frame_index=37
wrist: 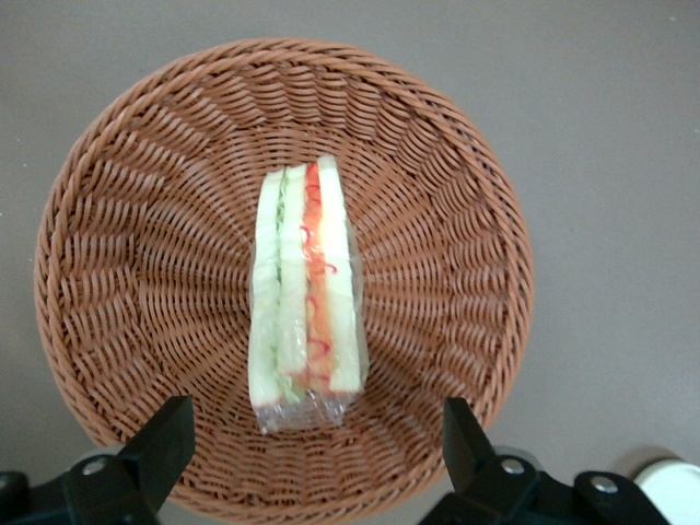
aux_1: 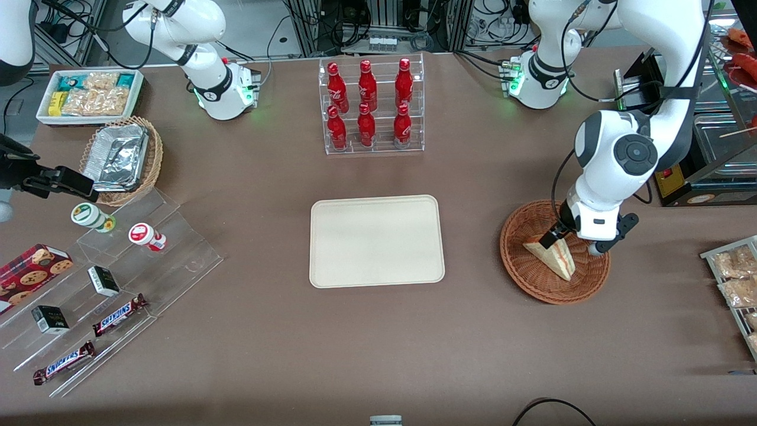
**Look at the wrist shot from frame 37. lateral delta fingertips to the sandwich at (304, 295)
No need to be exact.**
0.01 metres left

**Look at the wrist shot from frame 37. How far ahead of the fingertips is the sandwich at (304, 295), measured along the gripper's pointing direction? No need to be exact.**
approx. 0.04 metres

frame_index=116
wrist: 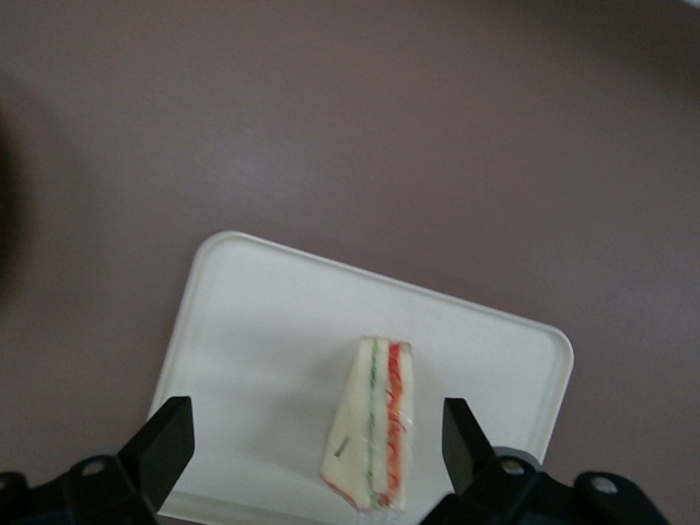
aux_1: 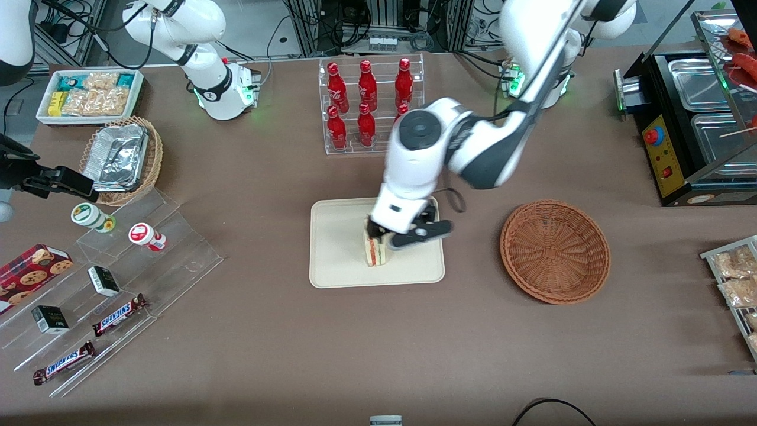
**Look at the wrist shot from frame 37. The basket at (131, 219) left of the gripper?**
yep

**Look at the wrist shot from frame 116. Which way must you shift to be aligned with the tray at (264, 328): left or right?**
left

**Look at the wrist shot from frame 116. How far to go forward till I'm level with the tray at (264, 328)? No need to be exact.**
approx. 0.22 metres

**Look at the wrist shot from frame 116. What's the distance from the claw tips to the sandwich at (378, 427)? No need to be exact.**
approx. 0.20 metres

